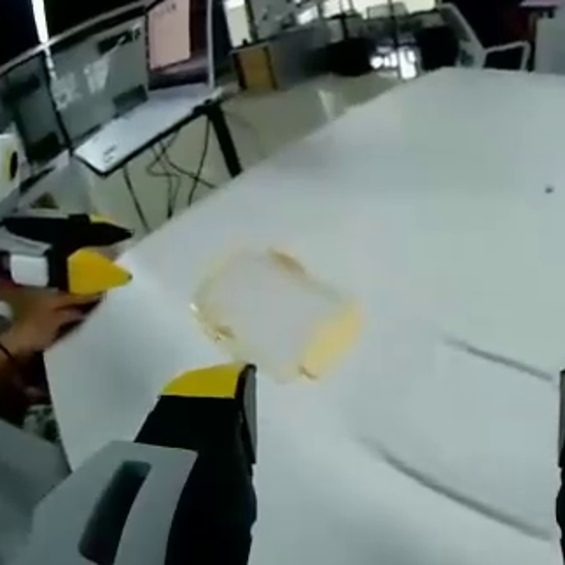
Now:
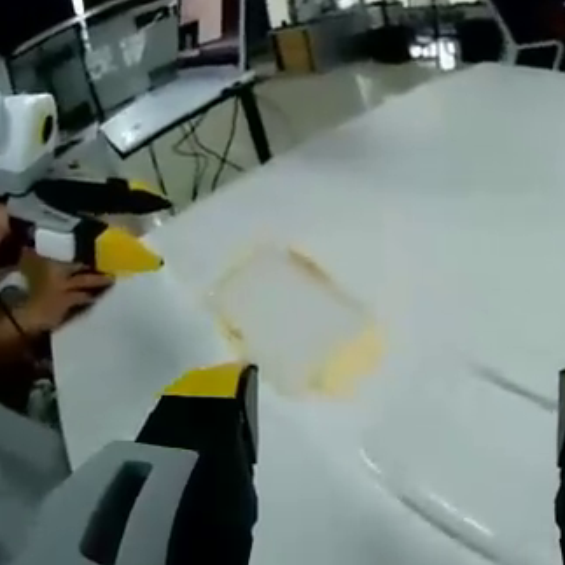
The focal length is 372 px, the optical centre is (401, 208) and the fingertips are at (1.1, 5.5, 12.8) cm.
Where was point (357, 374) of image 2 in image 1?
[342, 357]
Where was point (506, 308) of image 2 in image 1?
[477, 289]
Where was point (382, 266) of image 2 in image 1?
[357, 259]
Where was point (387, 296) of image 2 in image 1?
[364, 285]
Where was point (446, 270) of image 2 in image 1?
[418, 258]
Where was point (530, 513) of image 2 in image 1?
[521, 466]
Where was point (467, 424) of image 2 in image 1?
[450, 391]
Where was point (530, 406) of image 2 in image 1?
[508, 371]
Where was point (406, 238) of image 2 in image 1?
[378, 233]
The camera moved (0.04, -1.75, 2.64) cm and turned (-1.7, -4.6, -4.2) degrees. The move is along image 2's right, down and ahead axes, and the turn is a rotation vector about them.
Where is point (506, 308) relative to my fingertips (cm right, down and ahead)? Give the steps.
In image 1: (477, 289)
Lens distortion: too large to triangulate
Depth by eye ≈ 29.4 cm
Right of the camera ≈ 8.8 cm
Down from the camera ≈ 8.4 cm
From the fingertips = (right, down, depth) − fingertips = (8.8, 8.4, 29.4) − (1.1, 5.5, 12.8) = (7.7, 2.9, 16.6) cm
If I closed now, would that point be between the fingertips? no
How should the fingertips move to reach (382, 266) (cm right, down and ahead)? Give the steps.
In image 1: (357, 259)
Lens distortion: small
Without the rotation = (357, 259) rotated by (1.7, 4.6, 4.2) degrees = (384, 245)
Parallax in y = 245 − 266 = -21 px
Pixels from centre = 245 − 208 = 37 px
Depth = (focal length × move down − pixels from centre × move ahead) ÷ parallax = (372 × (-1.75) − 37 × 2.64) ÷ (-21) = (-651 − 97.68) ÷ (-21) = -748.68 ÷ (-21) = 35.7 cm
Right of the camera = (x − centre x) × depth ÷ focal length = (382 − 401) × 35.7 ÷ 372 = -1.8 cm
Down from the camera = (y − centre y) × depth ÷ focal length = (266 − 208) × 35.7 ÷ 372 = 5.6 cm
From the fingertips = (right, down, depth) − fingertips = (-1.8, 5.6, 35.7) − (1.1, 5.5, 12.8) = (-2.9, 0.1, 22.9) cm
If I closed now, would that point be between the fingertips? no
